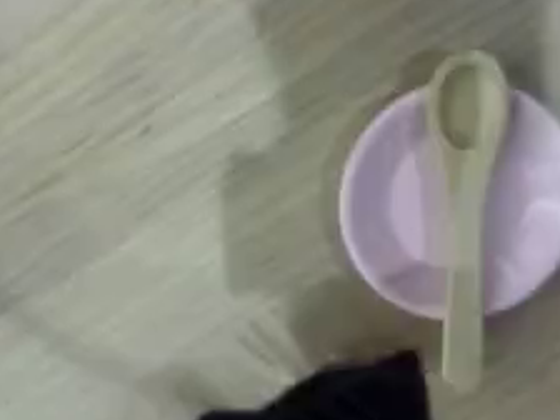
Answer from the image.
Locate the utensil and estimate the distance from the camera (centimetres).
(x=461, y=176), 28.1 cm
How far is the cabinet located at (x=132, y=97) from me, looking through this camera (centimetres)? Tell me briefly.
There isn't a cabinet in this view.
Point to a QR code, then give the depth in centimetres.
I don't see the QR code anywhere in the frame.
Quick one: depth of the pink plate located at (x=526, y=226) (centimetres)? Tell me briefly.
The camera is 29.4 cm from the pink plate located at (x=526, y=226).
